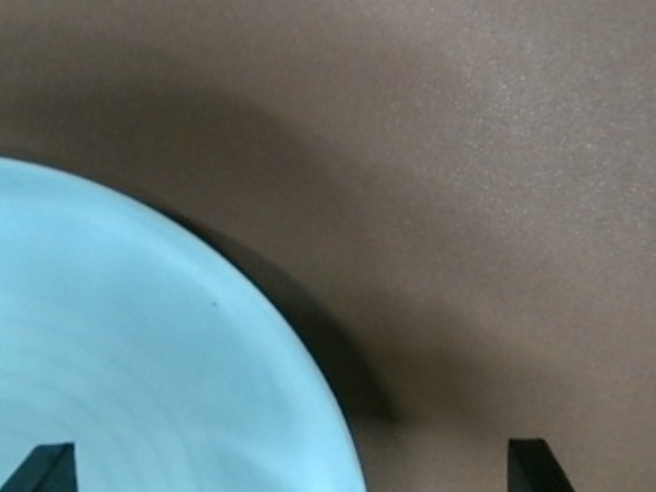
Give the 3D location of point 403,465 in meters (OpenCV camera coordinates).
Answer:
(0.019, 0.054, 0.191)

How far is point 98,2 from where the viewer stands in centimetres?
17.0

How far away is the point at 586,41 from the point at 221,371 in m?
0.115

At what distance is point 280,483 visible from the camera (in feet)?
0.617

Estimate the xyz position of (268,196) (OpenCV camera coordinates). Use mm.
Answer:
(-14, -12, 178)

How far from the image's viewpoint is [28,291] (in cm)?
18.2

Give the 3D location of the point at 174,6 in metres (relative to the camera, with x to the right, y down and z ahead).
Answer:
(-0.035, -0.055, 0.170)

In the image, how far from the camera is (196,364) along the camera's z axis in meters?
0.184

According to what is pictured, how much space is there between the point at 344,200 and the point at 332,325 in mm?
31

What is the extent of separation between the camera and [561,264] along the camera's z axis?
7.07 inches

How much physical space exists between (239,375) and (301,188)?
0.154 feet

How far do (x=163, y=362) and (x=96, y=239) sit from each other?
0.109 feet

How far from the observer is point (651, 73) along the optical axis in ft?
0.558

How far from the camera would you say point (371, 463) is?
0.192m

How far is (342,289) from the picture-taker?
182mm

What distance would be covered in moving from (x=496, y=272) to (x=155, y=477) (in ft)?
0.318

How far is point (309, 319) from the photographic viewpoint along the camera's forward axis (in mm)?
184

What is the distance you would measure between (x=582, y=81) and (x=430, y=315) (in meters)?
0.066
